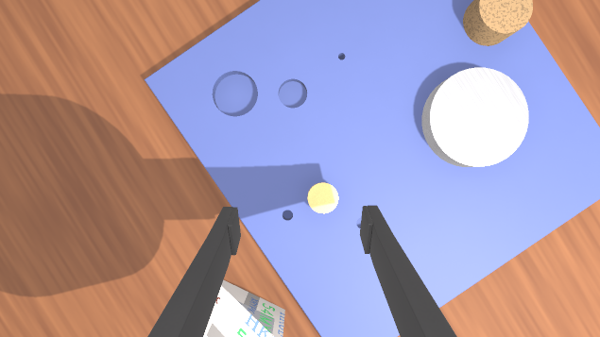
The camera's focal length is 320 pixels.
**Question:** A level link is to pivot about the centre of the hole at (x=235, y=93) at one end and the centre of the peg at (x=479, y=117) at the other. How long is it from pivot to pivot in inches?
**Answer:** 5 inches

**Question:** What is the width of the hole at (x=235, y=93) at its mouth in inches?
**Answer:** 1 inch

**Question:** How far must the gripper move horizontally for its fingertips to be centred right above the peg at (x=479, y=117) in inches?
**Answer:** 4 inches

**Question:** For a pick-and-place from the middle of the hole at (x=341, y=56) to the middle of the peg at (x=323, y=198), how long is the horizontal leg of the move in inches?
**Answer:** 3 inches

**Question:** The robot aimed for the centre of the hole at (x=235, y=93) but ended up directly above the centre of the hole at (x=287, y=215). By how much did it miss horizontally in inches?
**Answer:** 3 inches

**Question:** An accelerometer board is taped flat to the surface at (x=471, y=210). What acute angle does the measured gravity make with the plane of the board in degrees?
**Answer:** 90 deg

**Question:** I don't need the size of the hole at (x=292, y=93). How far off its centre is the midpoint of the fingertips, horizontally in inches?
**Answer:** 3 inches

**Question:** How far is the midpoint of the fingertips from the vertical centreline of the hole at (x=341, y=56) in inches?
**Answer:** 4 inches

